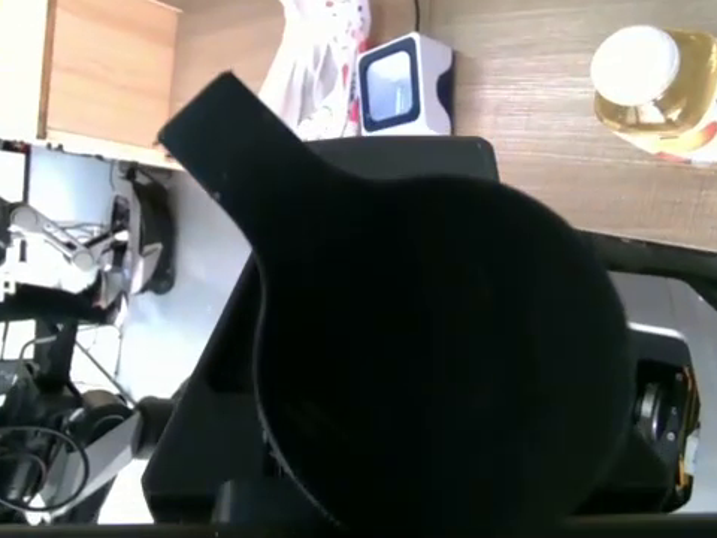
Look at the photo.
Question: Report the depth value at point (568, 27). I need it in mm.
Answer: 441 millimeters

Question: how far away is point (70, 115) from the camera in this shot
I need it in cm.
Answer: 88.6 centimeters

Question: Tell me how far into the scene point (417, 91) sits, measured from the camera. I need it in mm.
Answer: 465 millimeters

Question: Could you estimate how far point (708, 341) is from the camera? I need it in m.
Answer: 0.869 meters

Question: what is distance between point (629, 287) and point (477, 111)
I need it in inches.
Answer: 24.8 inches

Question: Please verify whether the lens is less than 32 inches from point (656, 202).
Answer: yes

